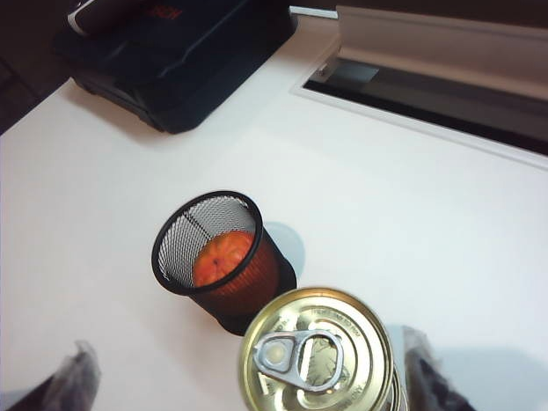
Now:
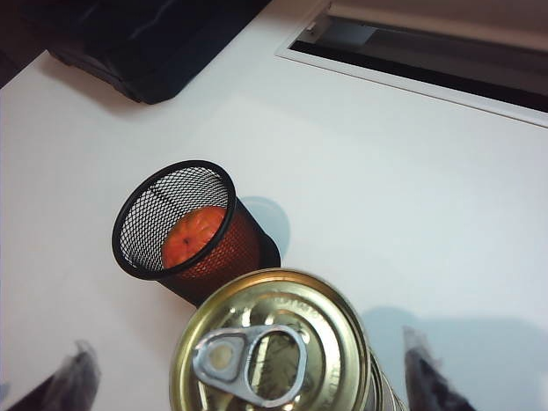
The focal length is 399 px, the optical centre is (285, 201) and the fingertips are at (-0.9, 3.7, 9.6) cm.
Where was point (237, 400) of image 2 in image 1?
[290, 386]
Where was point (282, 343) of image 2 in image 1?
[323, 344]
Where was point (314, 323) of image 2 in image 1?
[348, 329]
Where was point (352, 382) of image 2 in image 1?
[378, 374]
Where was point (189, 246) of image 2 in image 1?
[218, 267]
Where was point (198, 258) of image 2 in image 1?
[230, 277]
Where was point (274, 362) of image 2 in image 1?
[317, 358]
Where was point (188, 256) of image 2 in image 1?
[219, 275]
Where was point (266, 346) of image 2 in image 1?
[311, 346]
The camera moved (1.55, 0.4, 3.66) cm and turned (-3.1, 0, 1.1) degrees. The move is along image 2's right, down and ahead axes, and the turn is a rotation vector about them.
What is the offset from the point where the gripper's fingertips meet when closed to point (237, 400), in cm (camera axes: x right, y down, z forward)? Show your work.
Same point in image 1: (290, 386)
Lens distortion: small
Without the rotation = (290, 386) rotated by (3.1, 0, -1.1) degrees = (293, 360)
Parallax in x = 293 - 237 = 56 px
Pixels from centre = 293 - 285 = 8 px
Depth = (focal length * move right - pixels from centre * move ahead) / parallax = (399 * 1.55 - 8 * 3.66) / 56 = (618.45 - 29.28) / 56 = 589.17 / 56 = 10.5 cm
Right of the camera = (x - centre x) * depth / focal length = (237 - 285) * 10.5 / 399 = -1.3 cm
Down from the camera = (y - centre y) * depth / focal length = (400 - 201) * 10.5 / 399 = 5.2 cm
From the fingertips = (right, down, depth) - fingertips = (-1.3, 5.2, 10.5) - (-0.9, 3.7, 9.6) = (-0.4, 1.5, 0.9) cm
Between the fingers? maybe
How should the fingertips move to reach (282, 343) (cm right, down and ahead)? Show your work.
Same point in image 1: (323, 344)
Lens distortion: small
Without the rotation = (323, 344) rotated by (3.1, 0, -1.1) degrees = (325, 319)
Parallax in x = 325 - 282 = 43 px
Pixels from centre = 325 - 285 = 40 px
Depth = (focal length * move right - pixels from centre * move ahead) / parallax = (399 * 1.55 - 40 * 3.66) / 43 = (618.45 - 146.4) / 43 = 472.05 / 43 = 11.0 cm
Right of the camera = (x - centre x) * depth / focal length = (282 - 285) * 11.0 / 399 = -0.1 cm
Down from the camera = (y - centre y) * depth / focal length = (343 - 201) * 11.0 / 399 = 3.9 cm
From the fingertips = (right, down, depth) - fingertips = (-0.1, 3.9, 11.0) - (-0.9, 3.7, 9.6) = (0.8, 0.2, 1.4) cm
Between the fingers? maybe
